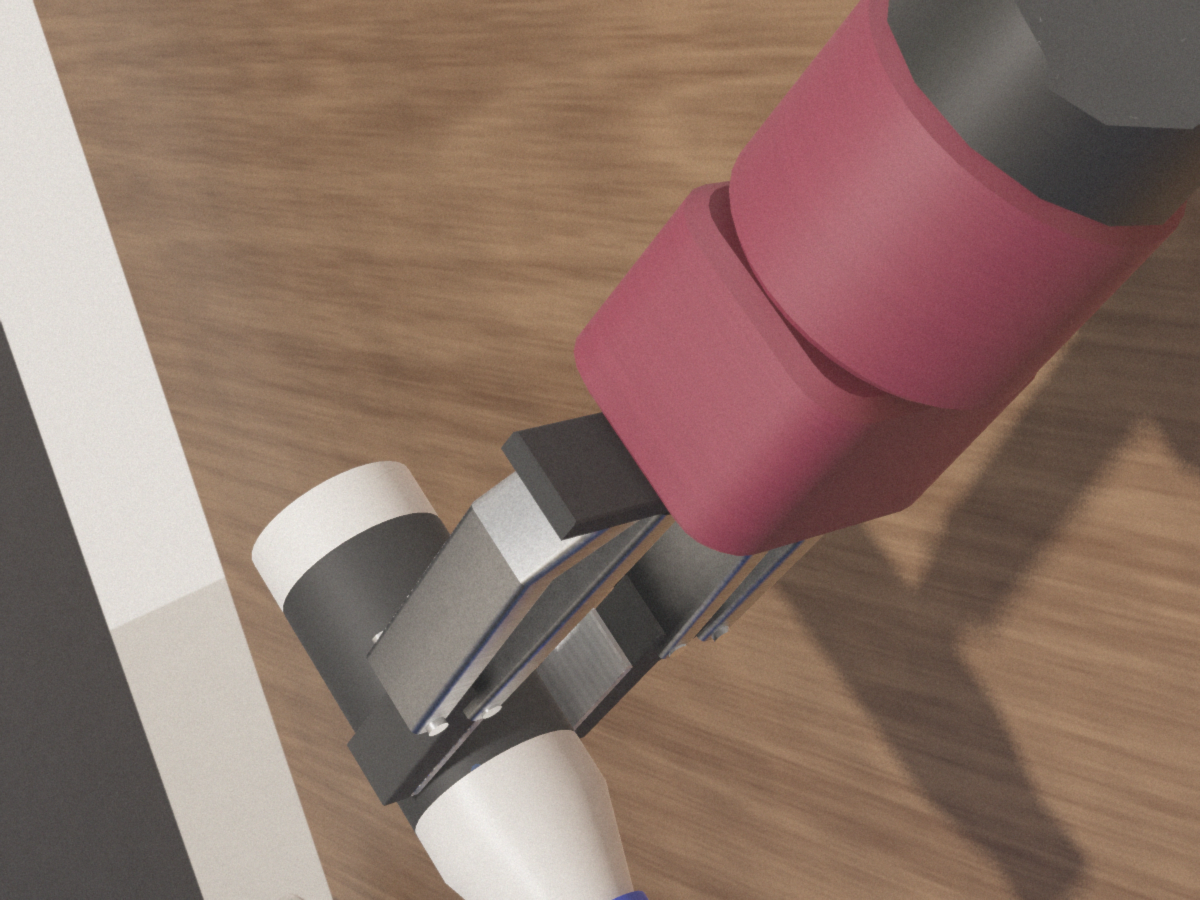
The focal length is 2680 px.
pixel (1011, 857) depth value: 75.1 centimeters
Euclidean pixel (490, 866)–pixel (411, 733): 3.6 centimeters
pixel (490, 866) camera range: 57.9 centimeters
pixel (411, 733) camera range: 56.7 centimeters
pixel (856, 187) z distance from camera: 45.7 centimeters
viewer distance to pixel (162, 804): 116.3 centimeters
